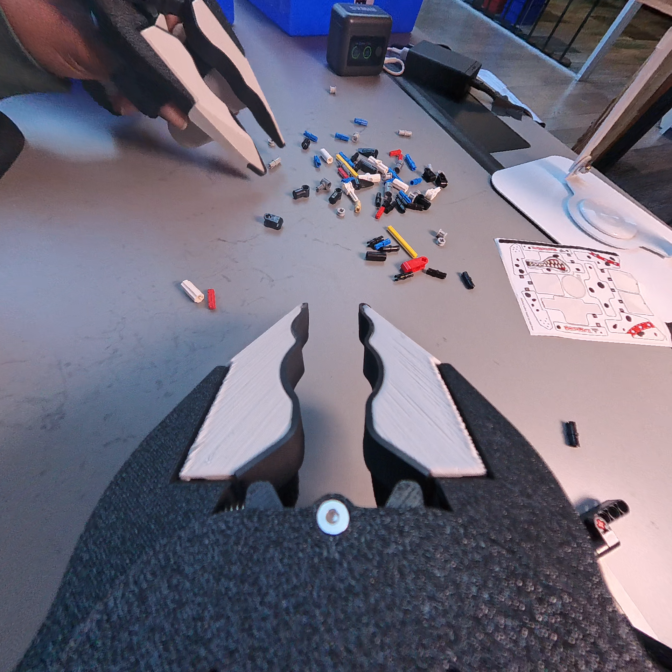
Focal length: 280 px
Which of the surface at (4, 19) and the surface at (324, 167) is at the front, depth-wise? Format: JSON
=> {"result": "surface at (4, 19)"}
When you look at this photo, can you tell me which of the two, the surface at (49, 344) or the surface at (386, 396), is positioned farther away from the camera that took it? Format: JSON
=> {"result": "surface at (49, 344)"}
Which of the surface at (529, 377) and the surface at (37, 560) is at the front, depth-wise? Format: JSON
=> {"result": "surface at (37, 560)"}
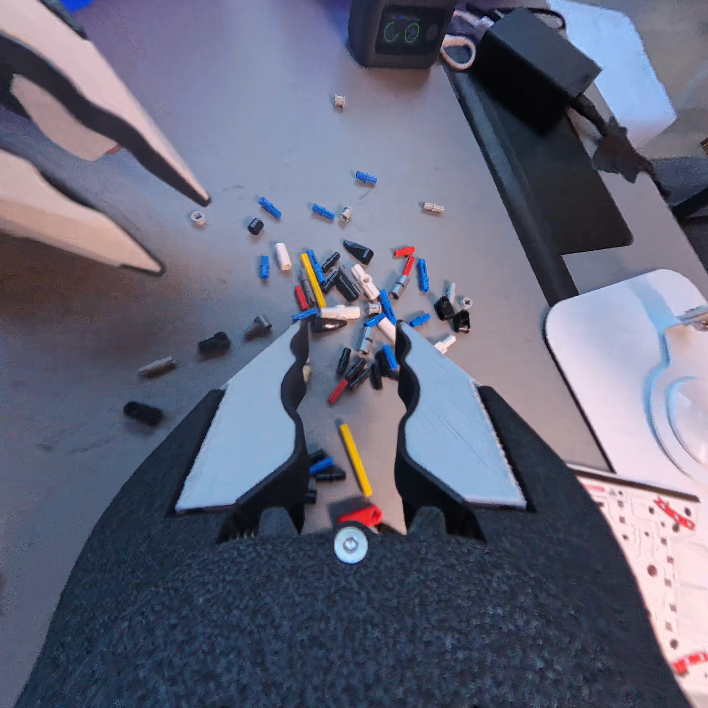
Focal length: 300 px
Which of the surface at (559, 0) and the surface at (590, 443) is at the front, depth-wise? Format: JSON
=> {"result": "surface at (590, 443)"}
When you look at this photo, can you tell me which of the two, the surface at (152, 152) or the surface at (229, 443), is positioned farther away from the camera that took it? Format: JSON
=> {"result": "surface at (152, 152)"}
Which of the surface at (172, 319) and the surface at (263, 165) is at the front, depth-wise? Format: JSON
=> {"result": "surface at (172, 319)"}
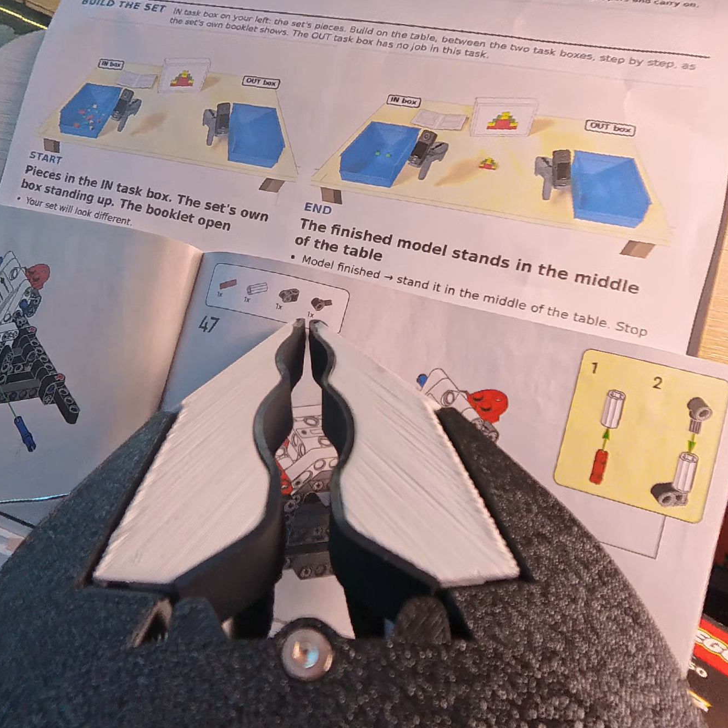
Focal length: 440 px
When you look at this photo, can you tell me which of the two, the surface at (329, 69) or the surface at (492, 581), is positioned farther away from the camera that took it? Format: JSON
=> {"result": "surface at (329, 69)"}
